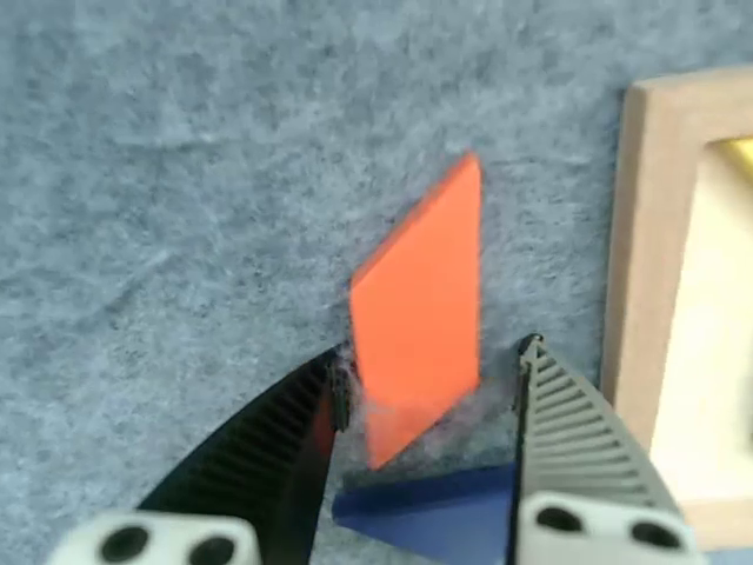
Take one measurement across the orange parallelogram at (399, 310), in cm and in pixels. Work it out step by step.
Physical span ≈ 2.6 cm
Endpoints: (350, 310), (479, 311)
Apparent span = √((479 - 350)² + (311 - 310)²) = 129 px
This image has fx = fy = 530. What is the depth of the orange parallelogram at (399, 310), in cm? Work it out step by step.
Depth = focal length × physical span / apparent span = 530 × 2.6 / 129 = 10.7 cm
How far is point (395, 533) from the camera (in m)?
0.133
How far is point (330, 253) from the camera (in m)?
0.107
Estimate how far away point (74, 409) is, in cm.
12.7
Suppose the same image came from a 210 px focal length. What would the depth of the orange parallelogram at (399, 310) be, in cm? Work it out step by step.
Depth = focal length × physical span / apparent span = 210 × 2.6 / 129 = 4.2 cm
